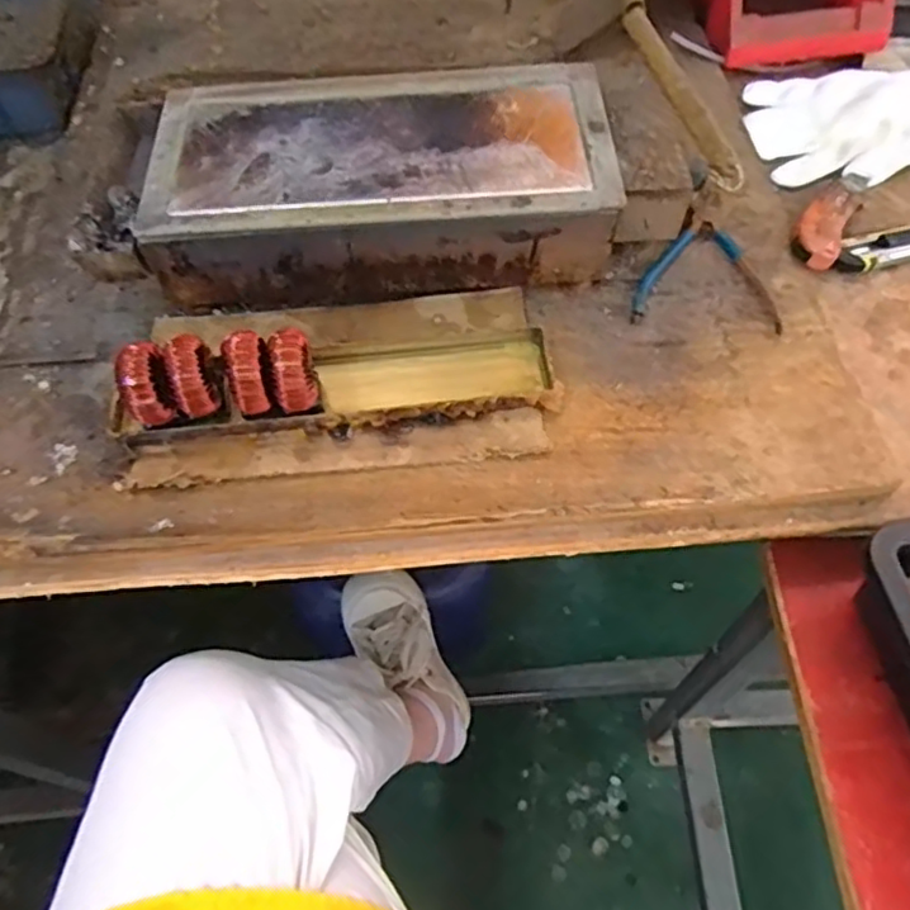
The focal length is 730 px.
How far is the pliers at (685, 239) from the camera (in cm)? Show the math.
Edges: (630, 318), (781, 318)
Actual span across the view ≈ 11.9 cm
Span in the image = 781 - 630 = 151 px
Depth = focal length × actual span / span in the image = 730 × 11.9 / 151 = 57.5 cm
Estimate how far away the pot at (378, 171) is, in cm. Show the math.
Edges: (136, 208), (621, 177)
Actual span across the view ≈ 37.9 cm
Span in the image = √((621 - 136)² + (208 - 177)²) = 486 px
Depth = focal length × actual span / span in the image = 730 × 37.9 / 486 = 56.9 cm
